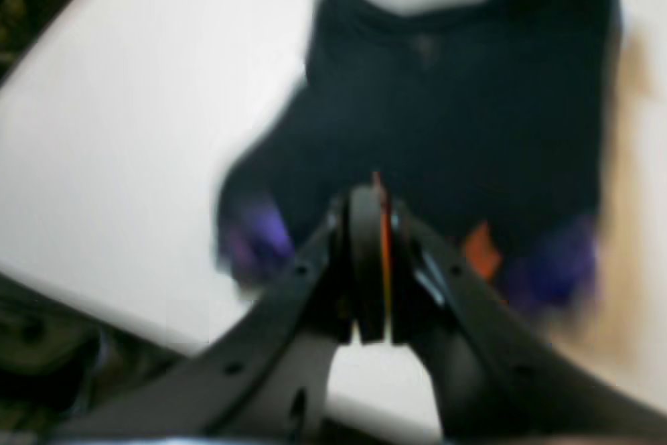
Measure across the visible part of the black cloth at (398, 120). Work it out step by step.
True span ≈ 21.4 cm
Endpoints: (281, 115), (602, 130)
Span in the image = √((602 - 281)² + (130 - 115)²) = 321 px
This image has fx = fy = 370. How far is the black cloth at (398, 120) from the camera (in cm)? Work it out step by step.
Depth = focal length × true span / span in the image = 370 × 21.4 / 321 = 24.7 cm
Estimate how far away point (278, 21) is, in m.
0.34
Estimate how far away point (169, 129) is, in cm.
31.1
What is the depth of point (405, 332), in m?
0.10
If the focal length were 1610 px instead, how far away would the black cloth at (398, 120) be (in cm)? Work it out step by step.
Depth = focal length × true span / span in the image = 1610 × 21.4 / 321 = 107.3 cm
